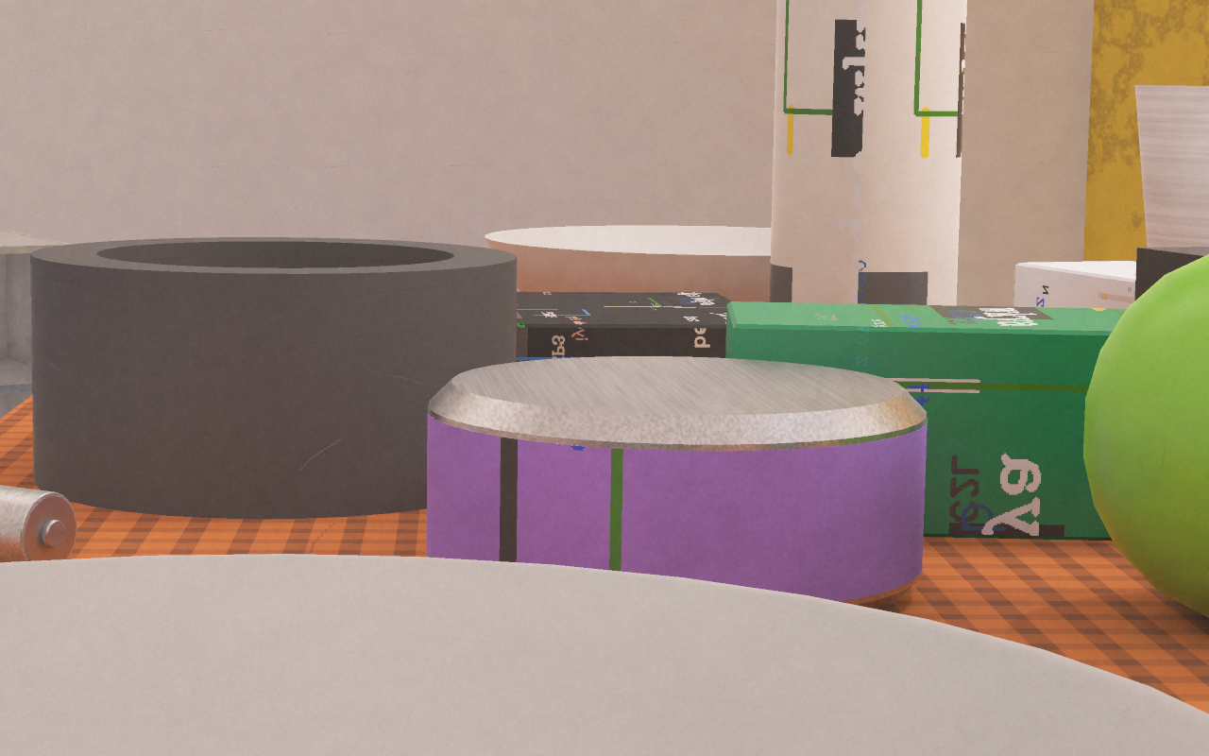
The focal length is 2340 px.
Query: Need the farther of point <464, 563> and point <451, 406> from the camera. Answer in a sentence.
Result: Point <451, 406> lies farther out.
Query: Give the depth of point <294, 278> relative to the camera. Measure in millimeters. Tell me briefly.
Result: Roughly 452 millimetres from the viewpoint.
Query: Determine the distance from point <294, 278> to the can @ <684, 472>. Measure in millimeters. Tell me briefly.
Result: ~122 millimetres
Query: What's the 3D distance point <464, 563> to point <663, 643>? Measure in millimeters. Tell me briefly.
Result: About 32 millimetres apart.
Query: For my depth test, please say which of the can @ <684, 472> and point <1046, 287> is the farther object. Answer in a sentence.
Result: That would be point <1046, 287>.
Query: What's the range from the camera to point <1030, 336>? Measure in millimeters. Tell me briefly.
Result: Roughly 444 millimetres from the viewpoint.
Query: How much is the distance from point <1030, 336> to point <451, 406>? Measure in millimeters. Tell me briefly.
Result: Estimated: 122 millimetres.
